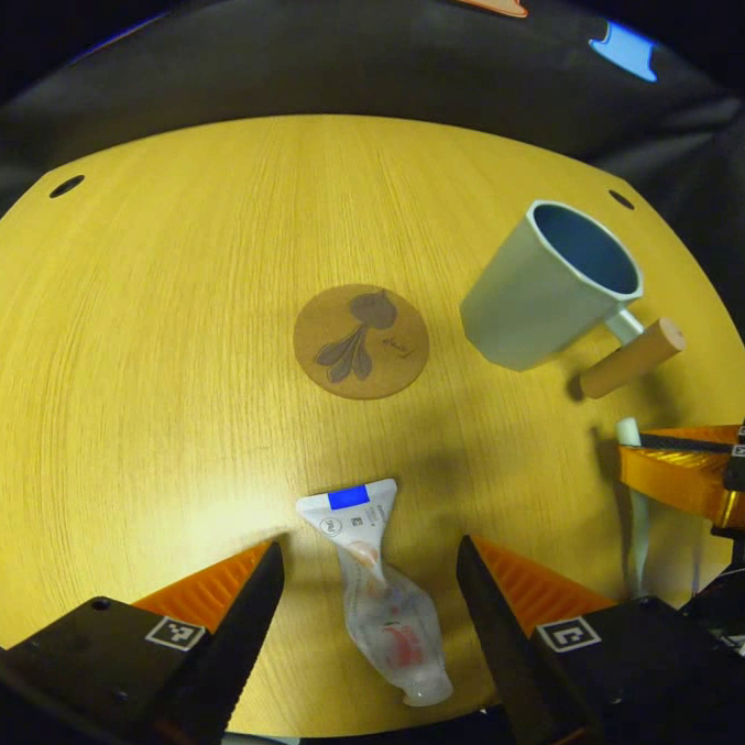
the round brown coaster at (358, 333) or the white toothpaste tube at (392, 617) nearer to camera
The white toothpaste tube.

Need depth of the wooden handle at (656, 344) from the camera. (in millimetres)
Approx. 128 millimetres.

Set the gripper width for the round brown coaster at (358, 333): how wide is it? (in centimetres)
Approx. 8.5 centimetres.

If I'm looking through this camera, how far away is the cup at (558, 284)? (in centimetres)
Approx. 13.8 centimetres.

